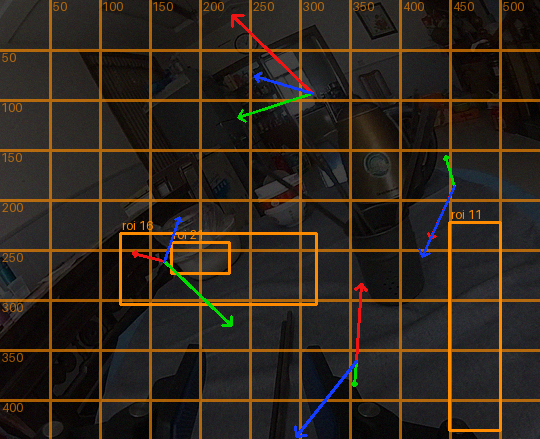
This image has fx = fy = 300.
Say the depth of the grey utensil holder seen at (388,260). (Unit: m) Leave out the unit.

0.310

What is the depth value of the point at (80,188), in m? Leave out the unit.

1.846

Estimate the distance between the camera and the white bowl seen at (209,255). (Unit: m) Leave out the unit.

0.660

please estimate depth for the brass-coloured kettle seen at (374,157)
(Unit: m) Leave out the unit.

0.538

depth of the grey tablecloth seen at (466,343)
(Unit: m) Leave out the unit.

0.229

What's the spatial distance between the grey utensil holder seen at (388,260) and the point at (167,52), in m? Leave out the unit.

4.863

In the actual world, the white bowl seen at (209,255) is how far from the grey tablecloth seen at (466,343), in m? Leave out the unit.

0.543

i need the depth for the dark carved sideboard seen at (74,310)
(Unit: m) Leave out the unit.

0.541

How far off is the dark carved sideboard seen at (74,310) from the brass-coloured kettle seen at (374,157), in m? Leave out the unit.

0.693

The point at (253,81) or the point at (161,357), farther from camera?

point at (253,81)

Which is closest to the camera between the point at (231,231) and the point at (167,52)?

point at (231,231)

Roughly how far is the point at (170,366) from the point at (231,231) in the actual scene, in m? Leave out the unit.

0.352

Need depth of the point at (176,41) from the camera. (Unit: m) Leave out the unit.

3.859

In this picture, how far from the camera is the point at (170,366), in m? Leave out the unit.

0.428

